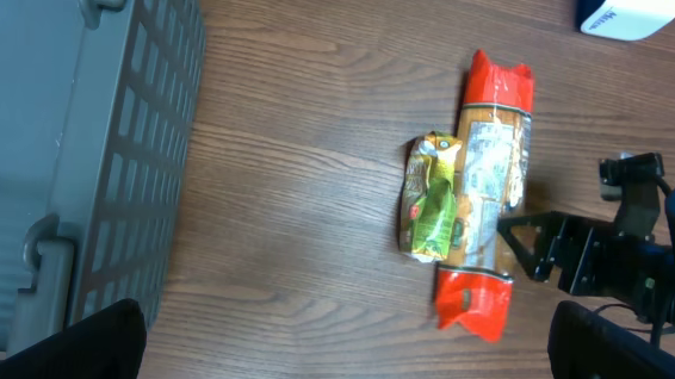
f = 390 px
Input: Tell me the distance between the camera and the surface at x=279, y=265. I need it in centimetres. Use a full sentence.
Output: From the lens, the surface at x=279, y=265 is about 42.1 cm away.
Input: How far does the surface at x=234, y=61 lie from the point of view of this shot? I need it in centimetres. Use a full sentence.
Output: Seen from the camera, the surface at x=234, y=61 lies at a depth of 43.0 cm.
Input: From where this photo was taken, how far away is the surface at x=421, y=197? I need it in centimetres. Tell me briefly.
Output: The scene depth at the surface at x=421, y=197 is 39.6 cm.
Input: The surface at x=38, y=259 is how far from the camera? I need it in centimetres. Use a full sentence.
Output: The z-distance from the camera to the surface at x=38, y=259 is 15.3 cm.
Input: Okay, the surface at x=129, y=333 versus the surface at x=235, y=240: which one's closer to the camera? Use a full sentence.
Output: The nearer to the camera, of the surface at x=129, y=333 and the surface at x=235, y=240, is the surface at x=129, y=333.
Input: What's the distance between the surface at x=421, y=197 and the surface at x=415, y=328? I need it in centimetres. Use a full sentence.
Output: The distance from the surface at x=421, y=197 to the surface at x=415, y=328 is 15.0 cm.
